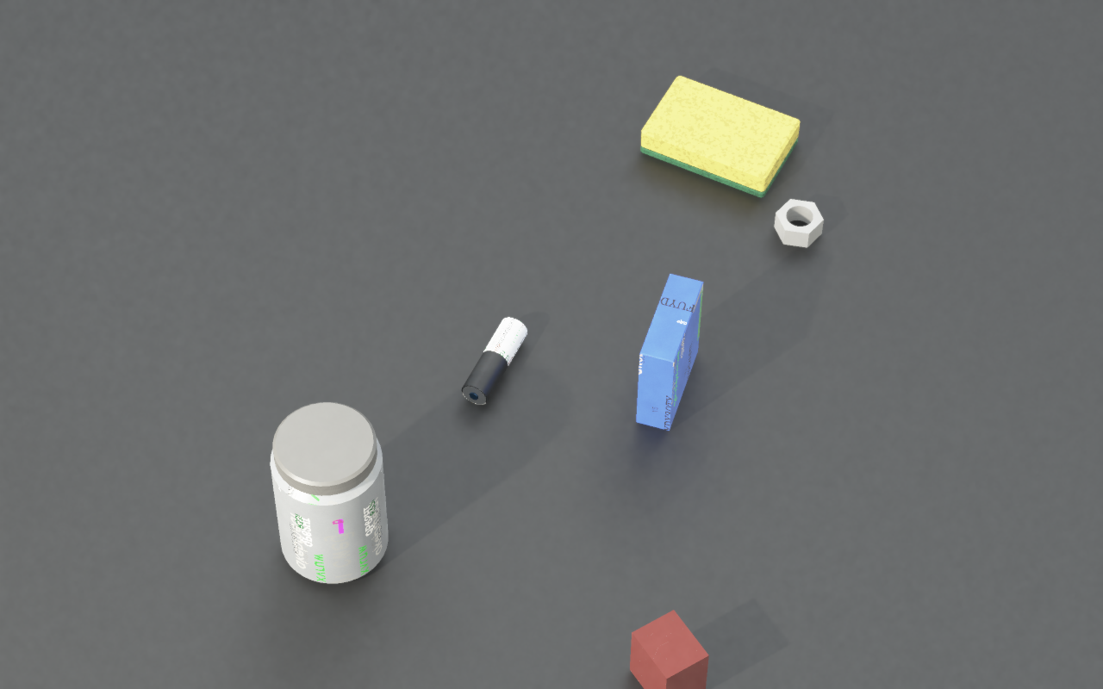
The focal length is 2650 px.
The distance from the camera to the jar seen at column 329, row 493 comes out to 6 ft.
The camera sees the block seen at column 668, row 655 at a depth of 6 ft.
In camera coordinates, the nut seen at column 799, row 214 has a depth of 7 ft.
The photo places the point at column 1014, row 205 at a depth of 7 ft.
